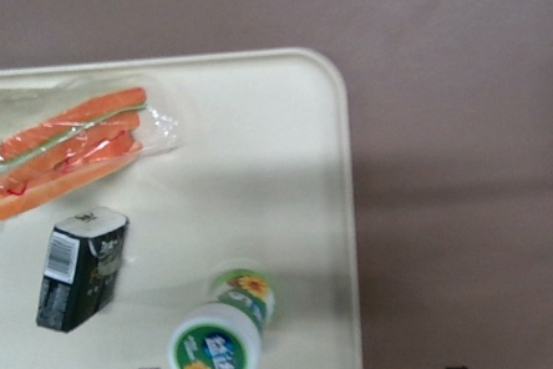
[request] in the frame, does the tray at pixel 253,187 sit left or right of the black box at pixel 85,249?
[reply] Right
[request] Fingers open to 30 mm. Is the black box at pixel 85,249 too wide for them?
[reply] Yes
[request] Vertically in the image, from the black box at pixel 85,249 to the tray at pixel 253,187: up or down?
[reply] Up
